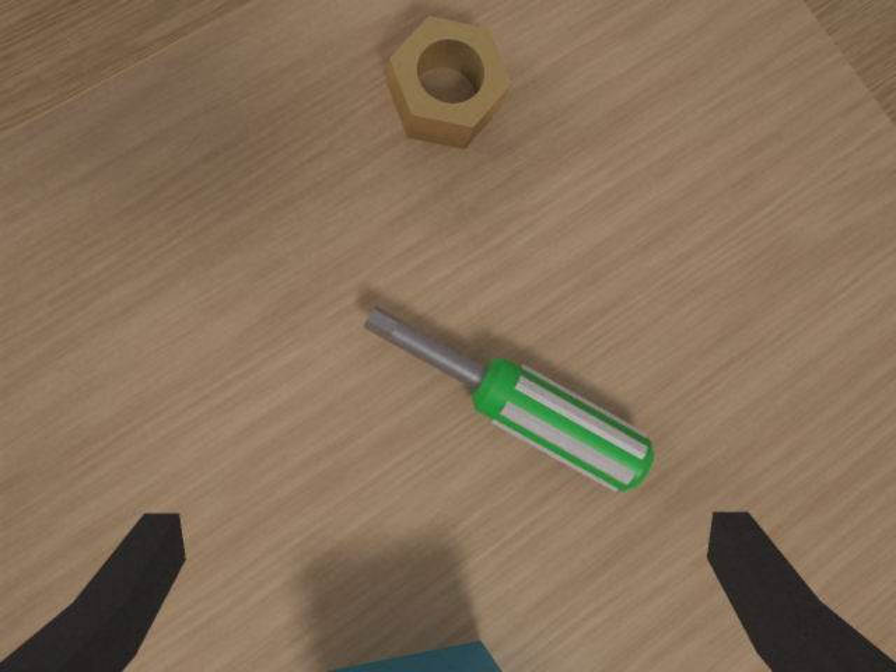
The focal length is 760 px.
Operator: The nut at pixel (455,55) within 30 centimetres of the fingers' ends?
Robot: Yes
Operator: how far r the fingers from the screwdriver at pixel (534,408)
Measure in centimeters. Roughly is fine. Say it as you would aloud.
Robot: Eleven centimetres
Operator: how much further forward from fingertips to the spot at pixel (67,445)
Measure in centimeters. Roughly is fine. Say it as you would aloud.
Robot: Ten centimetres
